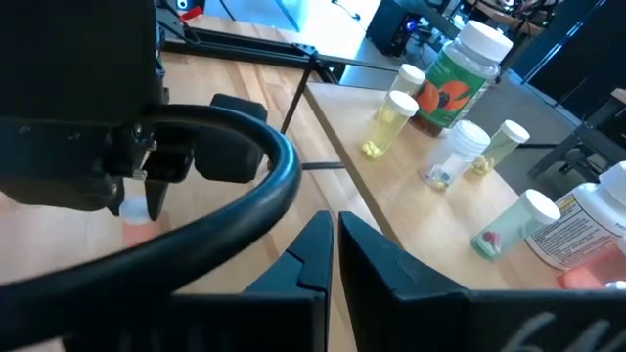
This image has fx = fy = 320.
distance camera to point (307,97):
34cm
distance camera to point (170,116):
12cm
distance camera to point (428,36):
366cm
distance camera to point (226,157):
20cm
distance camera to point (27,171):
13cm
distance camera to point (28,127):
14cm
